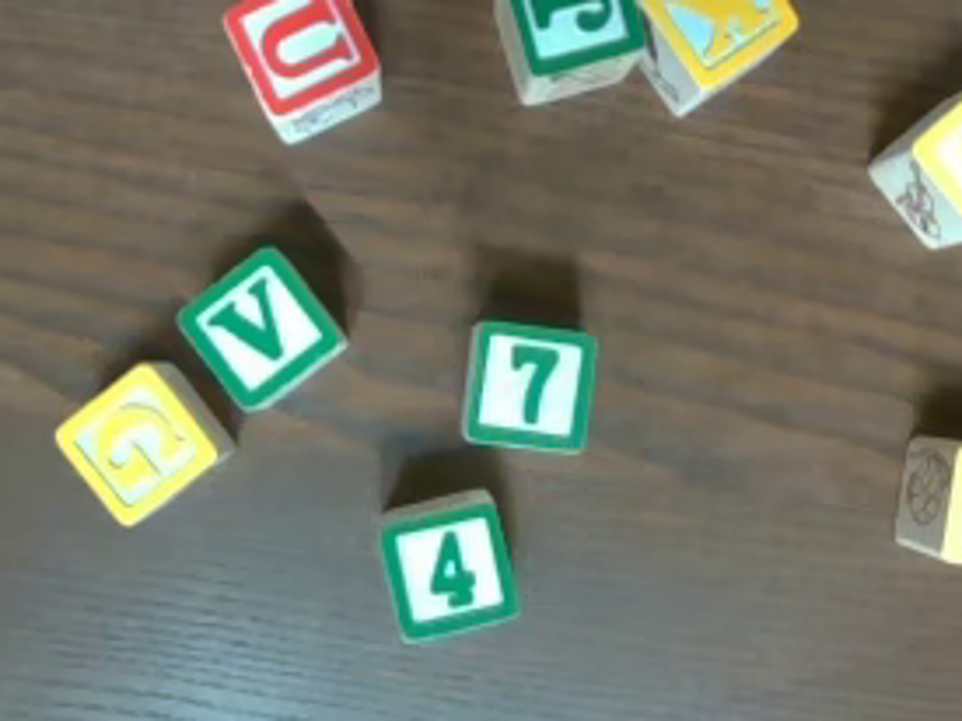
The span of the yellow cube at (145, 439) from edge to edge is 34 millimetres.
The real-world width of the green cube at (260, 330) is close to 32 millimetres.
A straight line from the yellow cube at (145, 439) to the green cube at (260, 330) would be 39 millimetres long.
